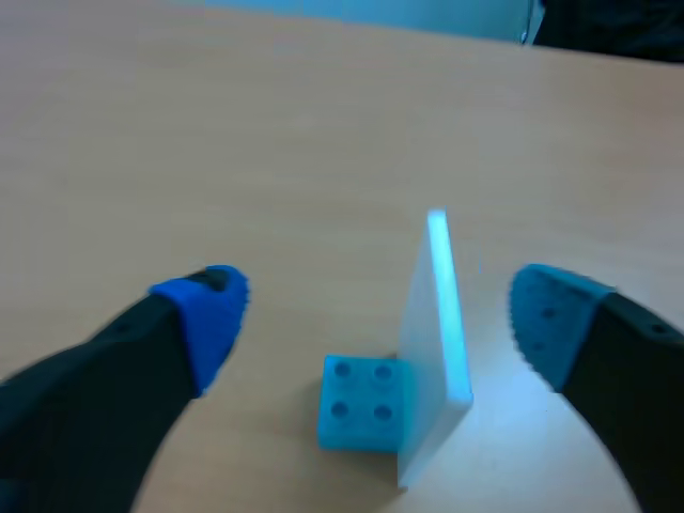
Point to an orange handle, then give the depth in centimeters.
not found
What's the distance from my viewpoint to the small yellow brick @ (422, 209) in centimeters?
not in this picture
